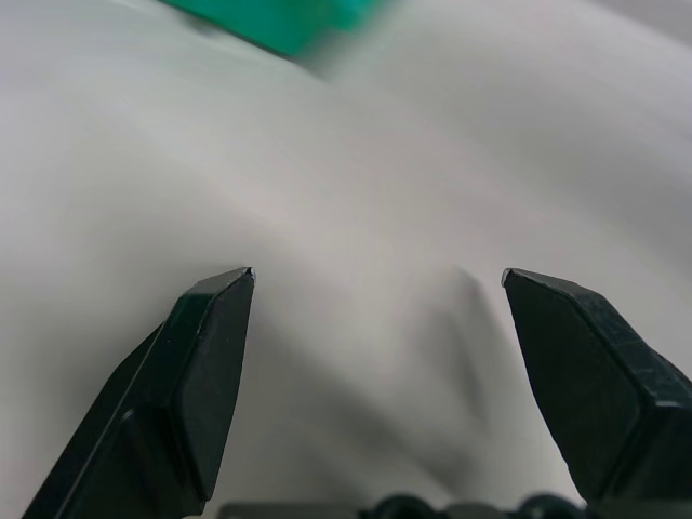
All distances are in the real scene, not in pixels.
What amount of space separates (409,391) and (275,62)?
0.12 meters

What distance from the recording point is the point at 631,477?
0.06 meters

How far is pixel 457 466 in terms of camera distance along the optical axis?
0.309ft

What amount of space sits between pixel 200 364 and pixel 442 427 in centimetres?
6.0

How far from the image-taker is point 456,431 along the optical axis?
0.10 metres

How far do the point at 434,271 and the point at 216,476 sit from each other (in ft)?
0.24

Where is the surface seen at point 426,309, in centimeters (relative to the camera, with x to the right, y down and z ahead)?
(2.1, 1.3, 11.3)

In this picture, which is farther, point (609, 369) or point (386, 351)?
point (386, 351)

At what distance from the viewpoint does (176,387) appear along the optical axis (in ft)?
0.20

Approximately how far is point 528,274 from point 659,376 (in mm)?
39

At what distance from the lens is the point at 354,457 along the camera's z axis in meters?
0.09

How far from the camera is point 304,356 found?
0.10m

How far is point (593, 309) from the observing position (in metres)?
0.07

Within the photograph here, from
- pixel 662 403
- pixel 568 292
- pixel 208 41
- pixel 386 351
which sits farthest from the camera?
pixel 208 41

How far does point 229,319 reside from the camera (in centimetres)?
8.1

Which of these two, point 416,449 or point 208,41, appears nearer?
point 416,449

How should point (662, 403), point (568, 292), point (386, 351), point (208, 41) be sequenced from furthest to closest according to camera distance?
1. point (208, 41)
2. point (386, 351)
3. point (568, 292)
4. point (662, 403)

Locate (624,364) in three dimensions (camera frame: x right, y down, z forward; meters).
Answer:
(0.041, 0.015, 0.063)

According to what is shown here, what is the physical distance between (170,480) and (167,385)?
0.02 meters

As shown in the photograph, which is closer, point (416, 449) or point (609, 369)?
point (609, 369)

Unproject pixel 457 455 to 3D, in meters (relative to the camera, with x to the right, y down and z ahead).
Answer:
(0.025, 0.044, 0.095)

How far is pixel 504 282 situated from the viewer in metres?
0.10
